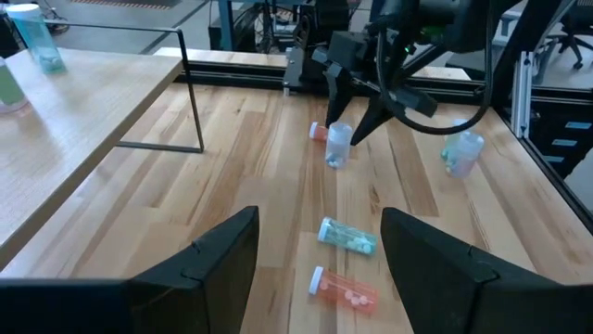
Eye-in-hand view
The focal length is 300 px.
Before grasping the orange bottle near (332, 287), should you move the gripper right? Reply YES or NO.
YES
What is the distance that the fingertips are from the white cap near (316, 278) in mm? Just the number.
204
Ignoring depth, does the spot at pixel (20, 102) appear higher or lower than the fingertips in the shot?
higher
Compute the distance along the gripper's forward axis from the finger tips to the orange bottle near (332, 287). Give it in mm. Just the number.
150
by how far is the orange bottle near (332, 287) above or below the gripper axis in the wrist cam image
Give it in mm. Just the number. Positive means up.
-161
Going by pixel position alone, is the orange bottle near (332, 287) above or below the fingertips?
below
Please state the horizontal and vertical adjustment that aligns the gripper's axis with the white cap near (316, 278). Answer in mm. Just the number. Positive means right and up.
(7, -145)
